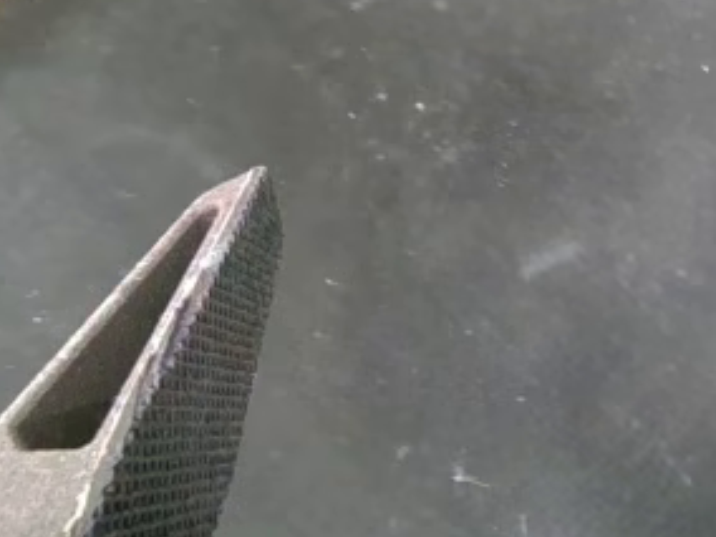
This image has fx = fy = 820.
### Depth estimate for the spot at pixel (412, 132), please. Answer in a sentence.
The camera is 26.1 centimeters from the spot at pixel (412, 132).

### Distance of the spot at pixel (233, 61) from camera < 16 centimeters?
no

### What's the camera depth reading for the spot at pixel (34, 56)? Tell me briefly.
27.7 centimeters from the camera.

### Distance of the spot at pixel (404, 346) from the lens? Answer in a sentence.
I'd estimate 25.3 centimeters.

